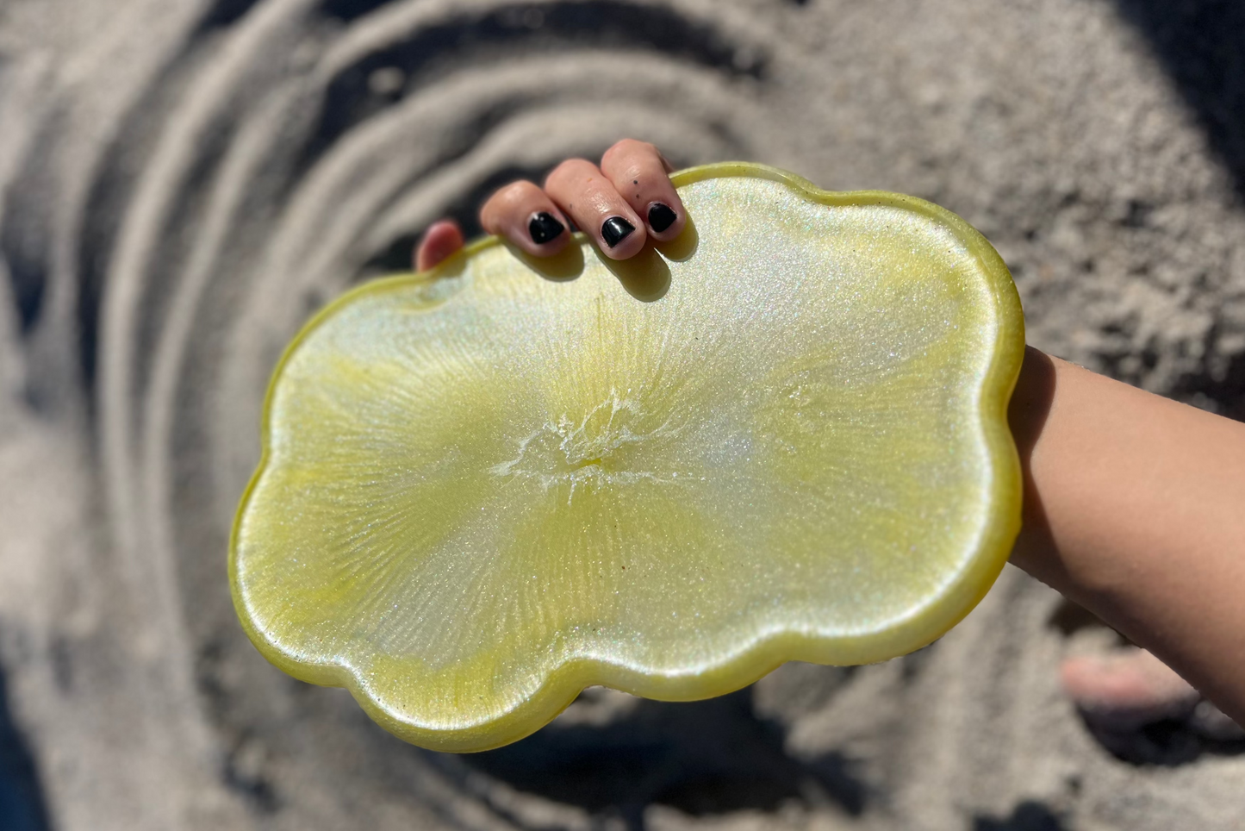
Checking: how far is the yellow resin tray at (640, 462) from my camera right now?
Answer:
9.9 inches
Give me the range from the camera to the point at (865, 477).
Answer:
9.2 inches
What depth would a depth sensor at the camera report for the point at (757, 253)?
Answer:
10.3 inches
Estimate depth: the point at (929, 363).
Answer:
9.4 inches
